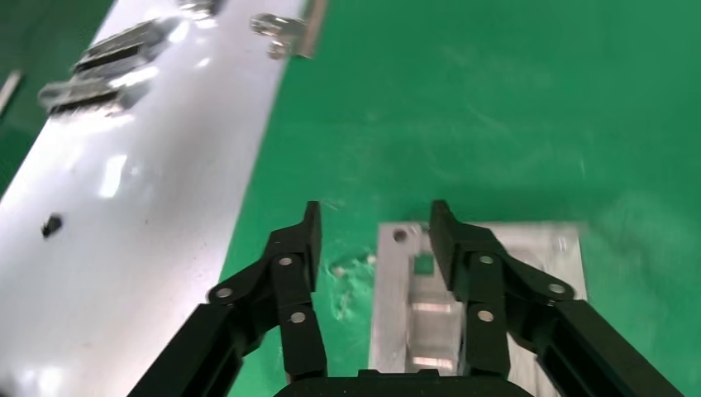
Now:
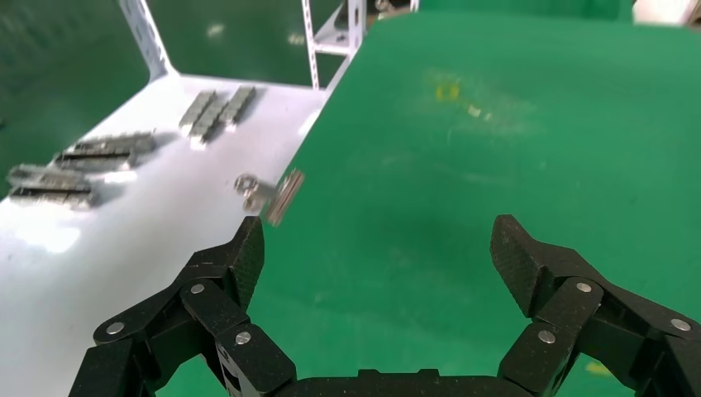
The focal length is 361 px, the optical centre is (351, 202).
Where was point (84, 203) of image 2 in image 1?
[117, 105]
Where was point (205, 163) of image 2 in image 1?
[220, 37]
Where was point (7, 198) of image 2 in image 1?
[49, 119]
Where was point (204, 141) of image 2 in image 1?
[211, 14]
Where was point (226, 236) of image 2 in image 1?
[261, 103]
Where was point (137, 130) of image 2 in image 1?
[138, 23]
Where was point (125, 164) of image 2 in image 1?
[140, 59]
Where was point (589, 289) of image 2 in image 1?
on the gripper
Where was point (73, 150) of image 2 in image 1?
[87, 59]
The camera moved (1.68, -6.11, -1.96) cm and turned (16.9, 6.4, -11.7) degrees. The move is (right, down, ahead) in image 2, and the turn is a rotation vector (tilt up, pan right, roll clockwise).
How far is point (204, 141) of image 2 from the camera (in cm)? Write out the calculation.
Match in image 1: (211, 14)
Lens distortion: small
Corrected for the turn = (211, 14) rotated by (-16.9, -6.4, 11.7) degrees = (210, 103)
Shift in y = 103 − 141 = -38 px
Pixels from centre = 103 − 202 = -99 px
Depth = (focal length × move down − pixels from centre × move ahead) ÷ shift = (361 × (-6.11) − (-99) × (-1.96)) ÷ (-38) = (-2205.71 − 194.04) ÷ (-38) = -2399.75 ÷ (-38) = 63.2 cm
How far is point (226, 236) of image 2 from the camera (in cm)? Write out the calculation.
Match in image 1: (261, 103)
Lens distortion: small
Corrected for the turn = (261, 103) rotated by (-16.9, -6.4, 11.7) degrees = (233, 190)
Shift in y = 190 − 236 = -46 px
Pixels from centre = 190 − 202 = -12 px
Depth = (focal length × move down − pixels from centre × move ahead) ÷ shift = (361 × (-6.11) − (-12) × (-1.96)) ÷ (-46) = (-2205.71 − 23.52) ÷ (-46) = -2229.23 ÷ (-46) = 48.5 cm
